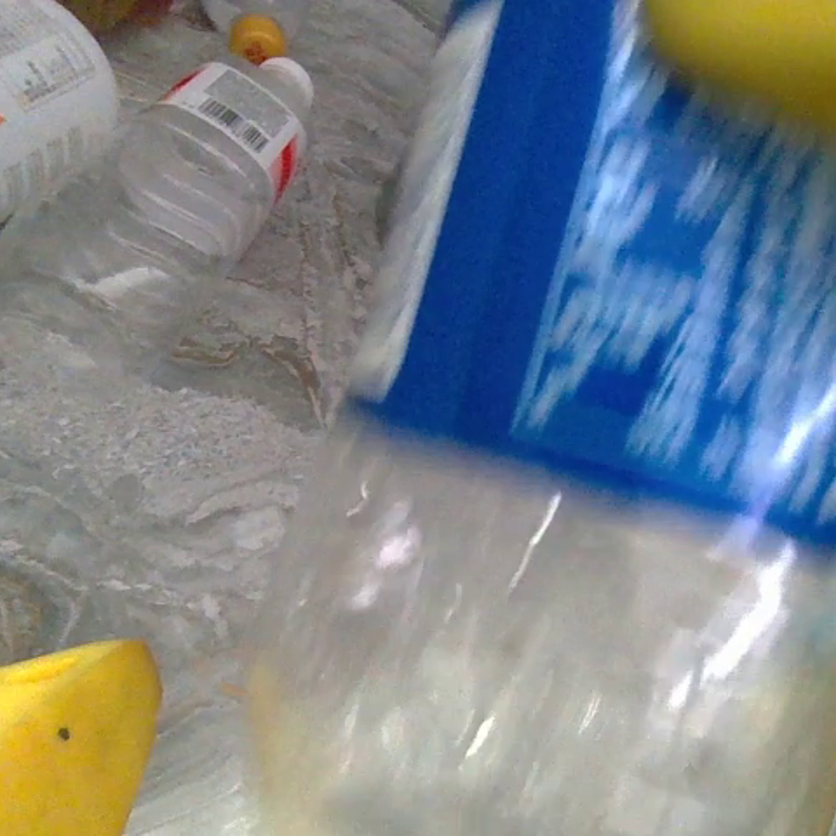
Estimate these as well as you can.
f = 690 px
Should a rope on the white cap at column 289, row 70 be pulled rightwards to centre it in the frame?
Yes
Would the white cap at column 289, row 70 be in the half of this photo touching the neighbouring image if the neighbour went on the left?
Yes
